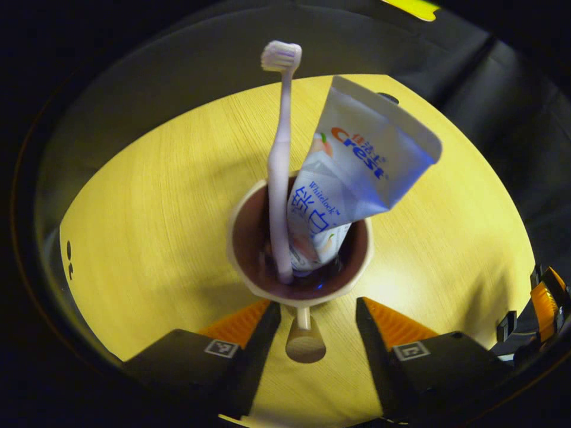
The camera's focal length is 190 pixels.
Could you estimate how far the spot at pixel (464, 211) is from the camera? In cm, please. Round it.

Estimated at 18 centimeters.

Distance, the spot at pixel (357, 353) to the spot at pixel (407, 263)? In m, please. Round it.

Estimated: 0.13 meters.

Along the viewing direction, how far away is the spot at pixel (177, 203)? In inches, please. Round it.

Somewhere near 9 inches.

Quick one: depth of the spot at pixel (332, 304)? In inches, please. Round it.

Somewhere near 7 inches.

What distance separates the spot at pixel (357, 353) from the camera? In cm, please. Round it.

Looks like 15 centimeters.

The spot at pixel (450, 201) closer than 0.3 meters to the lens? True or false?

True

